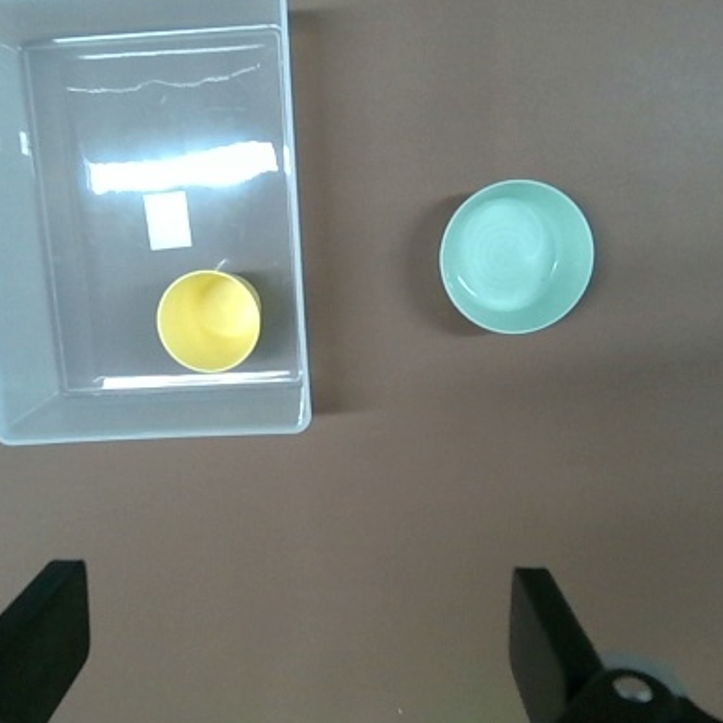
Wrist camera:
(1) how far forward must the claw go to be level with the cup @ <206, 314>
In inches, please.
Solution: About 16.7 in.
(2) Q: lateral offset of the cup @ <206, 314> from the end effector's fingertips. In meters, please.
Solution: Estimate: 0.104 m left.
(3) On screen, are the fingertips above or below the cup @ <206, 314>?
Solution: The fingertips appear below the cup @ <206, 314> in the camera image.
